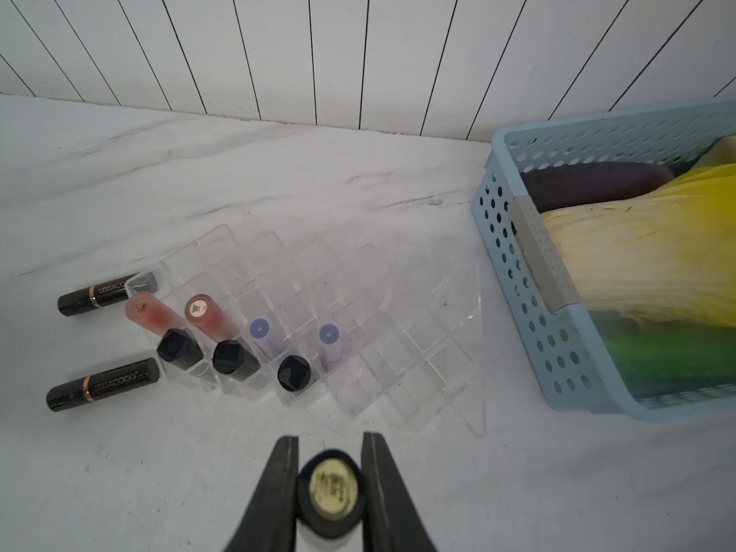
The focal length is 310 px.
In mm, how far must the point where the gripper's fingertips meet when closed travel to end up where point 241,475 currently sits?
179

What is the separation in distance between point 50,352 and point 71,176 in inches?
8.08

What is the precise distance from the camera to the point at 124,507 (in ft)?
0.68

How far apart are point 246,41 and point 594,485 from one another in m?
0.49

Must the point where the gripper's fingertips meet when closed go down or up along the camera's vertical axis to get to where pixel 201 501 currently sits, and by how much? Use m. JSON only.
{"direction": "down", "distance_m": 0.105}

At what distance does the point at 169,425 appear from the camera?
0.760ft

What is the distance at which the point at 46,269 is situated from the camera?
0.28 meters

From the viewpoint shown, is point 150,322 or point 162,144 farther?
point 162,144

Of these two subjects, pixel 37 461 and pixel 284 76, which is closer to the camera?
pixel 37 461

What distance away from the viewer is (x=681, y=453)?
0.26 m

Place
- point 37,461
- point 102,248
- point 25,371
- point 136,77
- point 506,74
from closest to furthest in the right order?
point 37,461, point 25,371, point 102,248, point 506,74, point 136,77

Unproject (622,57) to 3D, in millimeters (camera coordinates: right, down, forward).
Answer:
(232, -189, 319)

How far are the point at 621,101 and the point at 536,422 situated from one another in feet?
1.03

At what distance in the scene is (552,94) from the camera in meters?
0.35

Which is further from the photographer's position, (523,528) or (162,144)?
(162,144)

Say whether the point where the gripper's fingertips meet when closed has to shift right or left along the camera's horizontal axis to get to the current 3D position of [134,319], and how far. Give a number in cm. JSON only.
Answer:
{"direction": "left", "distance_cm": 13.3}

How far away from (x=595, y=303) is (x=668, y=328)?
0.07 metres

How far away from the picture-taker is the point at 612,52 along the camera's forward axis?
0.32m

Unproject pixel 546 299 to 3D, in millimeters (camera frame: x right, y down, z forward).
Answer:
(122, 15, 232)

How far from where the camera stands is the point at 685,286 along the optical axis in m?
0.24

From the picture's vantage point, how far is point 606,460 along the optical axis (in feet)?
0.84

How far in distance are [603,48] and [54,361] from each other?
565 mm

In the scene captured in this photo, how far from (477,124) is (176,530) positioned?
18.29 inches

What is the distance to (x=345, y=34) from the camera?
1.049 ft

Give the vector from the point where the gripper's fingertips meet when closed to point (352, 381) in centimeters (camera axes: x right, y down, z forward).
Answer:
(-0.3, 3.2, 16.6)

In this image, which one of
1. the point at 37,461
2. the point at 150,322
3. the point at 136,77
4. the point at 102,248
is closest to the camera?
the point at 150,322

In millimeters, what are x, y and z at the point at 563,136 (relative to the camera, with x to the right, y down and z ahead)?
(164, -111, 287)
